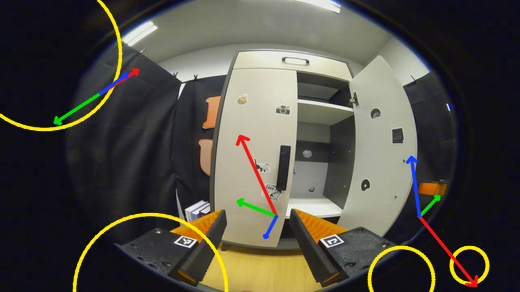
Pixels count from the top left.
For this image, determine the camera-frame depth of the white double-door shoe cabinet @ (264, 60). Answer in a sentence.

The estimated depth of the white double-door shoe cabinet @ (264, 60) from the camera is 42.2 centimeters.

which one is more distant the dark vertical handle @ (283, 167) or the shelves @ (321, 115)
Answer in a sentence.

Of the dark vertical handle @ (283, 167) and the shelves @ (321, 115), the more remote from the camera is the shelves.

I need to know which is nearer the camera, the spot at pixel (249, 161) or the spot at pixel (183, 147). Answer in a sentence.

Of the spot at pixel (249, 161) and the spot at pixel (183, 147), the shallower in depth is the spot at pixel (249, 161).

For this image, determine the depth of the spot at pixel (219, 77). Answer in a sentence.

Seen from the camera, the spot at pixel (219, 77) lies at a depth of 100.7 centimeters.

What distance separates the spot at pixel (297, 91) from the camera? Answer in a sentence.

The spot at pixel (297, 91) sits 58.4 centimeters from the camera.

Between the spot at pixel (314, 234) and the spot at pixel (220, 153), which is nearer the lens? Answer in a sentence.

In the comparison between the spot at pixel (220, 153) and the spot at pixel (314, 234), the closer to the camera is the spot at pixel (314, 234).

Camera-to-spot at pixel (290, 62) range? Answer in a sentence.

The camera depth at the spot at pixel (290, 62) is 40.9 centimeters.

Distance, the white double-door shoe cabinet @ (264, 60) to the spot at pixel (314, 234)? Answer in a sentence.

As the crow flies, the white double-door shoe cabinet @ (264, 60) to the spot at pixel (314, 234) is 60.4 centimeters.

